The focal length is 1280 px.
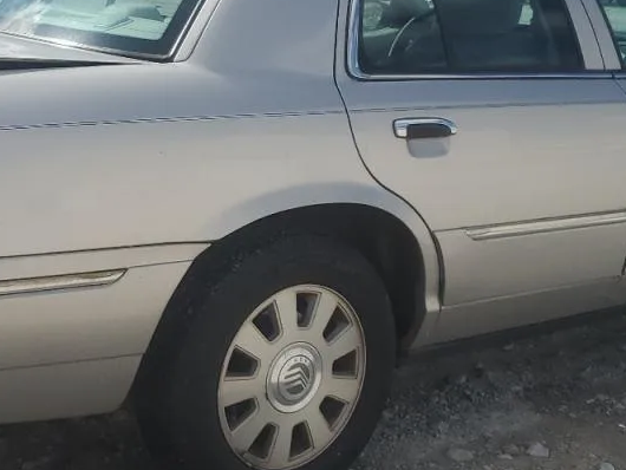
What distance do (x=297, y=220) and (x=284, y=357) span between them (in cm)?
35

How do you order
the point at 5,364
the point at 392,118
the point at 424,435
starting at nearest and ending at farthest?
the point at 5,364 < the point at 392,118 < the point at 424,435

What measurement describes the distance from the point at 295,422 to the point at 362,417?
0.75 feet

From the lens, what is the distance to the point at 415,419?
4.09 metres

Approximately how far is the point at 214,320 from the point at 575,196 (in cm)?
131

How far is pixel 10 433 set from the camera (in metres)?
3.75

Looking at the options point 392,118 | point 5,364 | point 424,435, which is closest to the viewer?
point 5,364

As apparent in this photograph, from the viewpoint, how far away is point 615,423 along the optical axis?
4.18m

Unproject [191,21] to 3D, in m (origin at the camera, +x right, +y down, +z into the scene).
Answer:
(-0.30, -0.53, 3.16)

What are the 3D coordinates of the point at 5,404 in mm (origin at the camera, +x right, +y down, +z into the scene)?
(-703, 387, 2886)

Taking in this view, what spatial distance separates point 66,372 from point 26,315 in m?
0.21

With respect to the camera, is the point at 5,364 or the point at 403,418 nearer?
the point at 5,364

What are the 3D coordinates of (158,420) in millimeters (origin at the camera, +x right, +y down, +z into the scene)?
(-378, 455, 3116)

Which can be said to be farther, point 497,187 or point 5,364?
point 497,187

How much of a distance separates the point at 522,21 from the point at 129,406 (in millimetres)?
1671

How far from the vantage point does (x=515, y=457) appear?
3858mm

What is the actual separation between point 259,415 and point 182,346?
34cm

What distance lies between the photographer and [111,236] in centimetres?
284

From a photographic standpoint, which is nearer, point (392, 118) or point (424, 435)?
point (392, 118)

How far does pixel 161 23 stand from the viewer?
10.5 ft

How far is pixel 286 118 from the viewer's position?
124 inches

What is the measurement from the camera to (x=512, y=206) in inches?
143

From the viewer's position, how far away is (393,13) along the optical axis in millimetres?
3528
